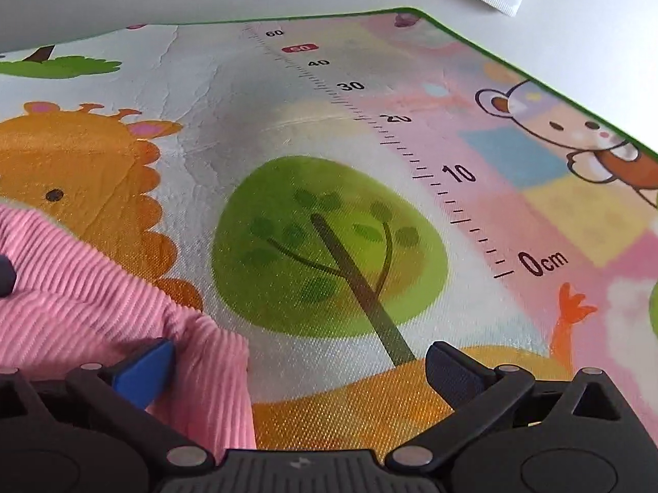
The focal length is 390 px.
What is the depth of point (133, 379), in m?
0.098
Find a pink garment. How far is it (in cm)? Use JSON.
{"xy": [76, 308], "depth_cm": 11.8}
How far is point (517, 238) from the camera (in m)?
0.235
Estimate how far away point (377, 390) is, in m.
0.151
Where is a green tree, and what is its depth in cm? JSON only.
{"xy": [318, 250], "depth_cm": 21.2}
